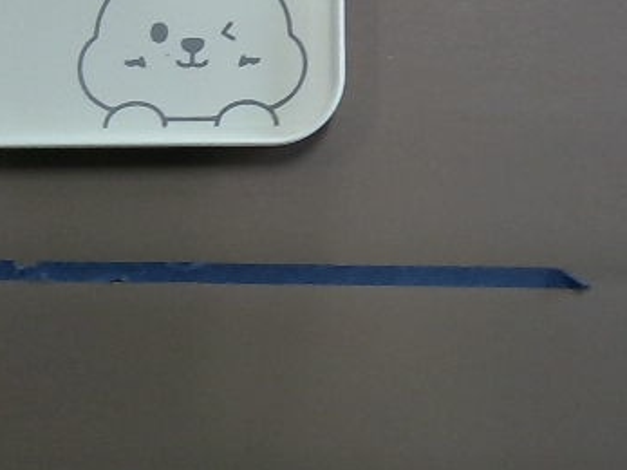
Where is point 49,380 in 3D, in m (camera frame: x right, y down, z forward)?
(-0.124, 0.068, 0.399)

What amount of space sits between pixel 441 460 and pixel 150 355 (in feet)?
0.473

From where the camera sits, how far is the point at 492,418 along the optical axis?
1.296ft

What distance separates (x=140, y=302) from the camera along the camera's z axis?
1.318ft

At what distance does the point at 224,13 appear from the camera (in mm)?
415

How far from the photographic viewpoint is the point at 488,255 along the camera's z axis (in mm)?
402

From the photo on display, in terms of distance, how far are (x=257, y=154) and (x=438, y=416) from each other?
151mm

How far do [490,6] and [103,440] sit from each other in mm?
282

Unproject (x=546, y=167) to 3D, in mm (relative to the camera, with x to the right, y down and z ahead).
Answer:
(113, -33, 405)

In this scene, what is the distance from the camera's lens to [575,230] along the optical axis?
402 millimetres

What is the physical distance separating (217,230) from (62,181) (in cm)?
8.0

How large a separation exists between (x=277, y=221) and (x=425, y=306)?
82 mm

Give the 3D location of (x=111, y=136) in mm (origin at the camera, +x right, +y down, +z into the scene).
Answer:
(-99, -48, 408)

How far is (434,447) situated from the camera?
0.394m

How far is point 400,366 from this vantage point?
0.398m

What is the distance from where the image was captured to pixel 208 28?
41.4 cm

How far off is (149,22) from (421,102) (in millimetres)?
143

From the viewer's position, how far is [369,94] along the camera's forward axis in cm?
41.0
